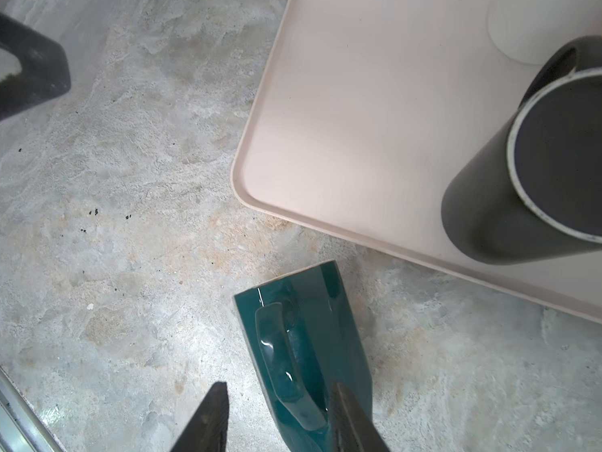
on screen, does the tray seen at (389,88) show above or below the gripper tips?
above
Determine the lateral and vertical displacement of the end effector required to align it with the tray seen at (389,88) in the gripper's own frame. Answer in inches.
right by 4.1 inches, up by 3.6 inches
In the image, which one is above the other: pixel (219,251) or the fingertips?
pixel (219,251)
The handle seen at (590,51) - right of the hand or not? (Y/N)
Y
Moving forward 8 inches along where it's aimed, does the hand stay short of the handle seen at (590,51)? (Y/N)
N
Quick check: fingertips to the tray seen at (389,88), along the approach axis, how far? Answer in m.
0.234 metres
